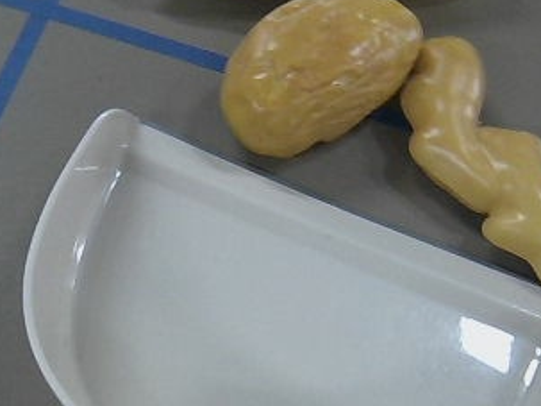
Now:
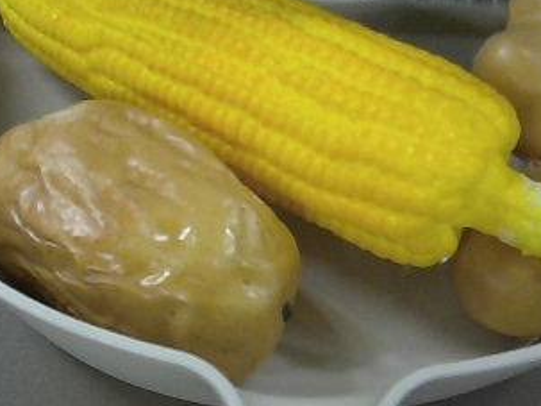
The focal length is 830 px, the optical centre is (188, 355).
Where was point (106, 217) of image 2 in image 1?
moved
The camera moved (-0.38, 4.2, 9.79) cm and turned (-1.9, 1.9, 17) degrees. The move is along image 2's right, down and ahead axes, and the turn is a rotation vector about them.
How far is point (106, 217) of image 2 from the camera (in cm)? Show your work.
Same point in image 1: it moved, so can't triangulate
Depth by eye ≈ 20.0 cm
